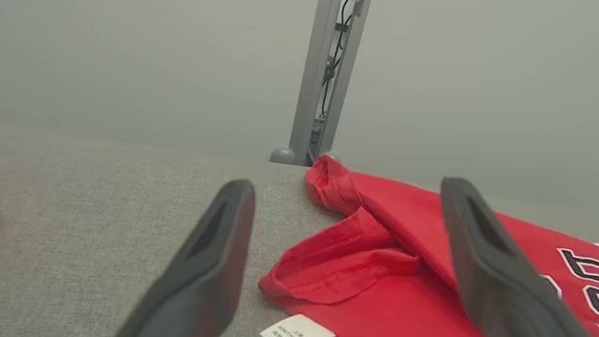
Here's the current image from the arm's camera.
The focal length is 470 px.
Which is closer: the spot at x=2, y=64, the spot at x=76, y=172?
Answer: the spot at x=76, y=172
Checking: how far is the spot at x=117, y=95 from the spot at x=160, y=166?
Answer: 34 centimetres
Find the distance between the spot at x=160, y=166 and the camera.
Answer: 41 centimetres
